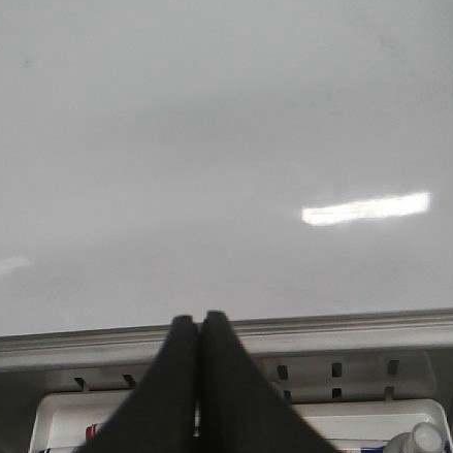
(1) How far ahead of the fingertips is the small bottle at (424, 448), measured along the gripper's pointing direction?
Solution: 11.4 centimetres
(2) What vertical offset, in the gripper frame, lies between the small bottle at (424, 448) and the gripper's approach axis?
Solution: 14.5 centimetres down
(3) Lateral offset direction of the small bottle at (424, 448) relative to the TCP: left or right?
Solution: Right
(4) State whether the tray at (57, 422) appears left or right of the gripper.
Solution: Left
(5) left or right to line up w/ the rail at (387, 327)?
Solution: Right
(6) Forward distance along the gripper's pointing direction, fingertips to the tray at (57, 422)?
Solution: 24.3 centimetres
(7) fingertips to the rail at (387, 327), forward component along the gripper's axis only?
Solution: 12.1 centimetres
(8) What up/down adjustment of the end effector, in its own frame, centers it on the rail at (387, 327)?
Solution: 7.3 centimetres down
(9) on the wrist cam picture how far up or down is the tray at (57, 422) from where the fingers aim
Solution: 24.4 centimetres down
